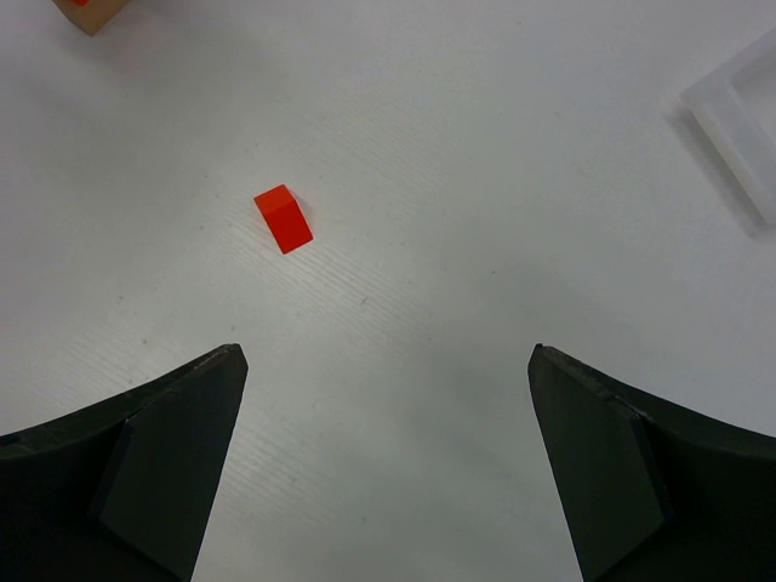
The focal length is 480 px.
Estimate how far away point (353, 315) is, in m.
0.34
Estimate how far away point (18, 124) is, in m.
0.34
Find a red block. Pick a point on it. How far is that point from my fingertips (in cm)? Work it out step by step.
Where the fingertips would meet: at (383, 356), depth ~ 14.9 cm
Red block: at (279, 206), depth ~ 32.6 cm
Forward = object depth - fingertip depth = 32.6 - 14.9 = 17.7 cm
Right of the fingertips ~ -7.1 cm
Down from the fingertips ~ -7.7 cm
Distance = sqrt(forward**2 + right**2 + down**2) = sqrt(17.7**2 + (-7.1)**2 + (-7.7)**2) = 20.6 cm
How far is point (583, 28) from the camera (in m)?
0.39
